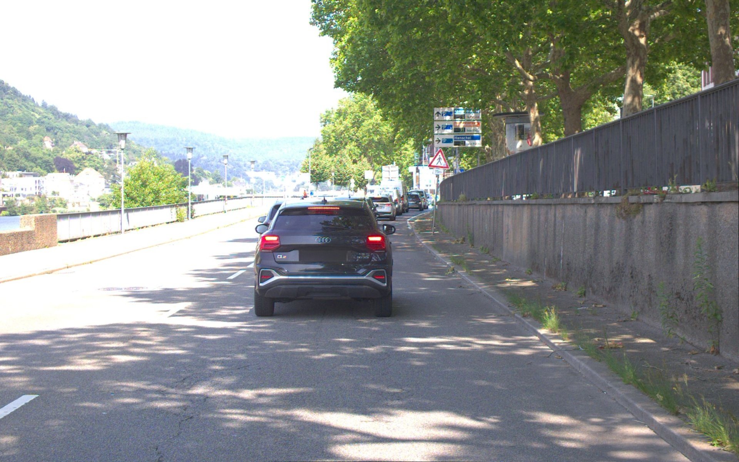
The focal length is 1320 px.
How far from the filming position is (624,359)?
38.7ft

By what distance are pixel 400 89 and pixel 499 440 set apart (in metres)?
47.7

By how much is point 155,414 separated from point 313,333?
563 cm

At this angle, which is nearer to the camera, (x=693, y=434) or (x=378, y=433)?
(x=693, y=434)

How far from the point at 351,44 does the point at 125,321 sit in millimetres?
38407

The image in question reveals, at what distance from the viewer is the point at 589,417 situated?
30.8 feet

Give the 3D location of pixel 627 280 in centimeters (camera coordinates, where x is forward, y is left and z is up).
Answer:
(1659, -328, -68)

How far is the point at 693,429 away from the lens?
329 inches

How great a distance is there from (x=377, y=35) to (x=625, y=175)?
34.6 metres

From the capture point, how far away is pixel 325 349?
43.9 feet

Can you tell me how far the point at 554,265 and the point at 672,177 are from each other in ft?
27.8

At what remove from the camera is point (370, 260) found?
645 inches

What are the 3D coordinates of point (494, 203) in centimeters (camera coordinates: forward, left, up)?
(3503, -337, 59)

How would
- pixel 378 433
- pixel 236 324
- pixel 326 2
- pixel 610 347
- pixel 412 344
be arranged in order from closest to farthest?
pixel 378 433, pixel 610 347, pixel 412 344, pixel 236 324, pixel 326 2

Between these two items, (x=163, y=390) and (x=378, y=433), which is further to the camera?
(x=163, y=390)

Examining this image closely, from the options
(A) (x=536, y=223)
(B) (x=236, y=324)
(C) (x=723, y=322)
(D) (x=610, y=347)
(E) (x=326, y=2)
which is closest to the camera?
(C) (x=723, y=322)

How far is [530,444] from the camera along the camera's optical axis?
834 centimetres

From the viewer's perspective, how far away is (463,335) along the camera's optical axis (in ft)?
48.5

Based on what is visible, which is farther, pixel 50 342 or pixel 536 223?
pixel 536 223

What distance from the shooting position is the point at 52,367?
11.9 meters

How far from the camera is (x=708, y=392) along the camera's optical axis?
9.91 metres

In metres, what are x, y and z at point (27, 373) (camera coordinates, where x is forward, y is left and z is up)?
(11.58, 2.99, -1.28)

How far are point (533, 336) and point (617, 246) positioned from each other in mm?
3174
